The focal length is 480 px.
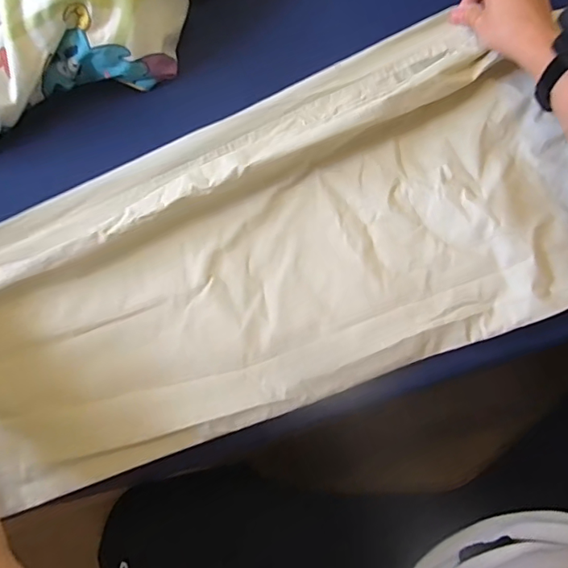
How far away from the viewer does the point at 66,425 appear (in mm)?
500

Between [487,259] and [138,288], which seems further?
[138,288]

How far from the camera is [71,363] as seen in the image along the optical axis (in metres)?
0.512

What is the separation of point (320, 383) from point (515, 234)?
0.244m

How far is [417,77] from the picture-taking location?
475 mm

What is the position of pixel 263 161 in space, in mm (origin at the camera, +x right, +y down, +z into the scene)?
(-19, -128, 492)

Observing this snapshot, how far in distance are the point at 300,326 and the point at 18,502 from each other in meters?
0.292

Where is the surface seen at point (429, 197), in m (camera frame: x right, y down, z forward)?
(0.159, -0.094, 0.492)

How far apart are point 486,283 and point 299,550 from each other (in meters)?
0.470

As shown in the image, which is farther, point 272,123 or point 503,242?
point 272,123

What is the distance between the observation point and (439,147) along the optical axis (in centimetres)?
50.5

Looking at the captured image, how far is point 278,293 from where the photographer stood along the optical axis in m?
0.501

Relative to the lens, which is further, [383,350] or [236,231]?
[236,231]

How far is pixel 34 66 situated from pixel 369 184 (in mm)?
376

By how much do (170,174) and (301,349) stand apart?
0.247 m

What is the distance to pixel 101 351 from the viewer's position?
0.512m

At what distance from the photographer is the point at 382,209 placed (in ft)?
1.642

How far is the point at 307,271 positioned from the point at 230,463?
1.102ft

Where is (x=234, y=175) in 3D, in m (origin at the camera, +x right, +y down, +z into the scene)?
(-0.048, -0.115, 0.500)

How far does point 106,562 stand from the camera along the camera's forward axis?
2.136 feet

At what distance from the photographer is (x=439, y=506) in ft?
2.409
